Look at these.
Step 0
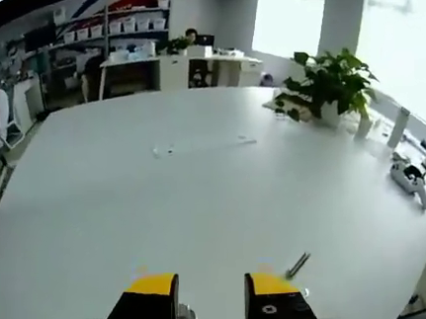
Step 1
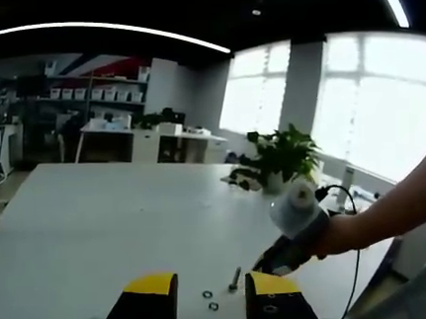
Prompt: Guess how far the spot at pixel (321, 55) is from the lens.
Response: Looks like 2.501 m.

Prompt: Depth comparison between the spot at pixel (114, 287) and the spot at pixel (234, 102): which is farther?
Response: Probably the spot at pixel (234, 102).

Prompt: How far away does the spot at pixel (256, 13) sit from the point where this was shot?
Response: Depth: 2.340 m.

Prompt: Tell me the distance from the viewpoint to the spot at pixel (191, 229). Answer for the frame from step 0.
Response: Maybe 0.323 m.

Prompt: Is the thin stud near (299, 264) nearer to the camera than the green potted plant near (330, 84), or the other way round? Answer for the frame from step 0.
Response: It looks like the thin stud is nearer.

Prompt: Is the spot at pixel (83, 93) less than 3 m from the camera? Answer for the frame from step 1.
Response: No.

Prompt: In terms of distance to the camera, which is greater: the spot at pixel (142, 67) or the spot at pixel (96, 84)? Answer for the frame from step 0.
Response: Farther: the spot at pixel (142, 67)

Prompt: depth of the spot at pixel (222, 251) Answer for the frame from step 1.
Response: It's about 0.475 m away.

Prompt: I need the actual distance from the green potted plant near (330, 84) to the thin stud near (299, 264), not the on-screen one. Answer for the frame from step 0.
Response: 0.725 m or so.

